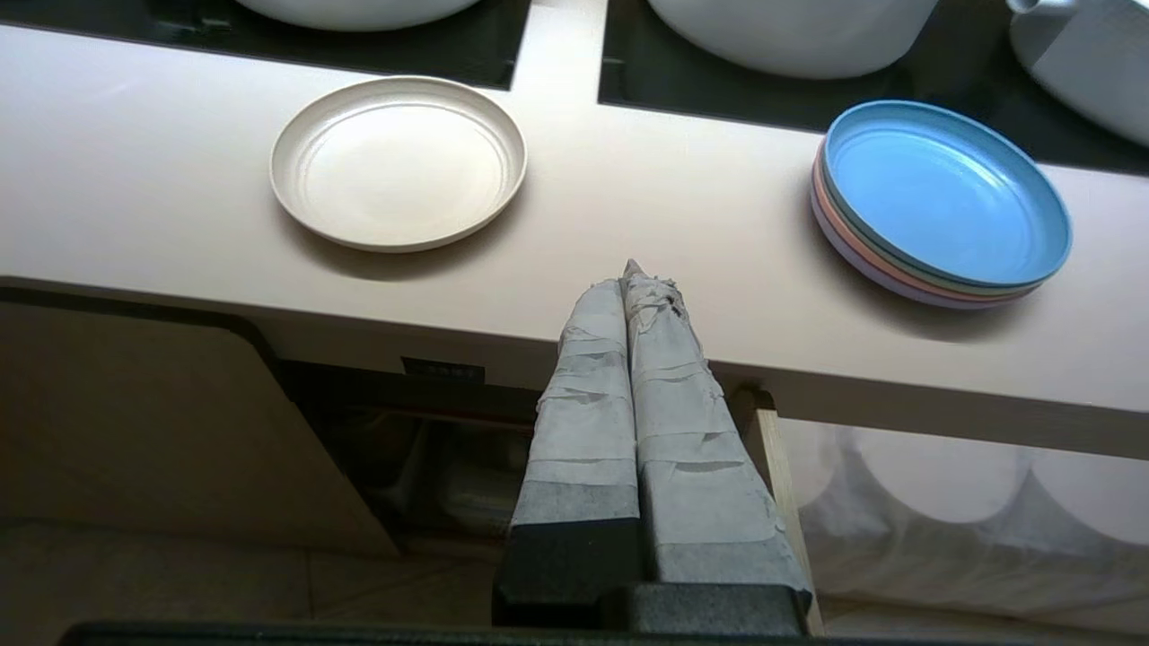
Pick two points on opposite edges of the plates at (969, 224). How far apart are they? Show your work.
True size ≈ 19.5 cm
Edges: (818, 149), (1059, 269)
Size in pixels = √((1059 - 818)² + (269 - 149)²) = 269 px
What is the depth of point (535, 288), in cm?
43.3
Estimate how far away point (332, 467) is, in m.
0.687
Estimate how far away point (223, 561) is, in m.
1.125
